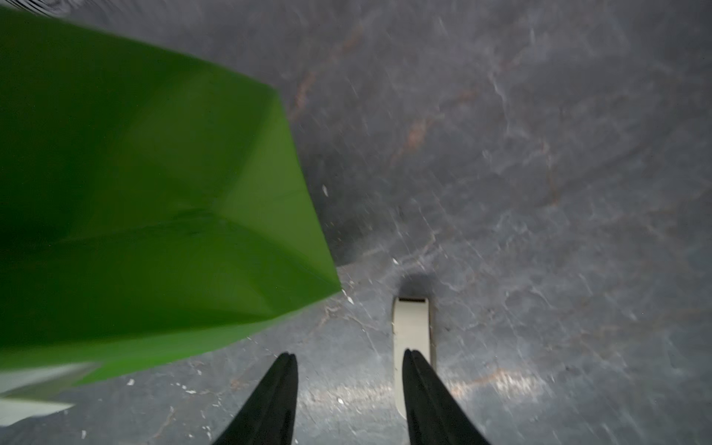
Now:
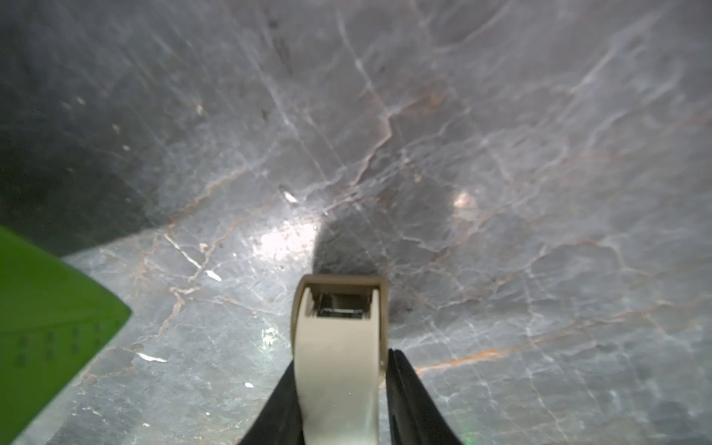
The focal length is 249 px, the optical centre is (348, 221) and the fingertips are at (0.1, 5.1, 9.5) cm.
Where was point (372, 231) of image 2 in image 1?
[428, 279]
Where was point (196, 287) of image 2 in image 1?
[339, 307]
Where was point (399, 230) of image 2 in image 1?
[440, 279]
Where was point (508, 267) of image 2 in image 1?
[494, 302]
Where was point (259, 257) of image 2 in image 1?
[375, 290]
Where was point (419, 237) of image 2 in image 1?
[449, 282]
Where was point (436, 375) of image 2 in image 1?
[471, 394]
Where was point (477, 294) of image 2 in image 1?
[483, 320]
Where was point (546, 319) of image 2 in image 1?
[525, 341]
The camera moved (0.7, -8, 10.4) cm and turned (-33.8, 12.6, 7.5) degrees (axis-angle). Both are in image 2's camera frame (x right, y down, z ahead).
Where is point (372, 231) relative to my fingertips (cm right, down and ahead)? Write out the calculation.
In image 1: (428, 279)
Lens distortion: small
With the camera's turn undone = (428, 279) rotated by (33.8, -12.6, -7.5) degrees = (369, 120)
Shift in y = 120 - 231 = -111 px
Pixels from centre = 120 - 221 = -101 px
Depth = (focal length × move down - pixels from centre × move ahead) / shift = (249 × (-8) - (-101) × 10.4) / (-111) = (-1992 - (-1050.4)) / (-111) = -941.6 / (-111) = 8.5 cm
Right of the camera = (x - centre x) × depth / focal length = (372 - 348) × 8.5 / 249 = 0.8 cm
Down from the camera = (y - centre y) × depth / focal length = (231 - 221) × 8.5 / 249 = 0.3 cm
Offset = (right, down, depth) - fingertips = (0.8, 0.3, 8.5) - (0.1, 5.1, 9.5) = (0.7, -4.8, -1.0) cm
Between the fingers? no
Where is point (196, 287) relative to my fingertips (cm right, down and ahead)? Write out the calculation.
In image 1: (339, 307)
Lens distortion: small
With the camera's turn undone = (339, 307) rotated by (33.8, -12.6, -7.5) degrees = (284, 160)
Shift in y = 160 - 287 = -127 px
Pixels from centre = 160 - 221 = -61 px
Depth = (focal length × move down - pixels from centre × move ahead) / shift = (249 × (-8) - (-61) × 10.4) / (-127) = (-1992 - (-634.4)) / (-127) = -1357.6 / (-127) = 10.7 cm
Right of the camera = (x - centre x) × depth / focal length = (196 - 348) × 10.7 / 249 = -6.5 cm
Down from the camera = (y - centre y) × depth / focal length = (287 - 221) × 10.7 / 249 = 2.8 cm
Offset = (right, down, depth) - fingertips = (-6.5, 2.8, 10.7) - (0.1, 5.1, 9.5) = (-6.6, -2.3, 1.2) cm
Between the fingers? no
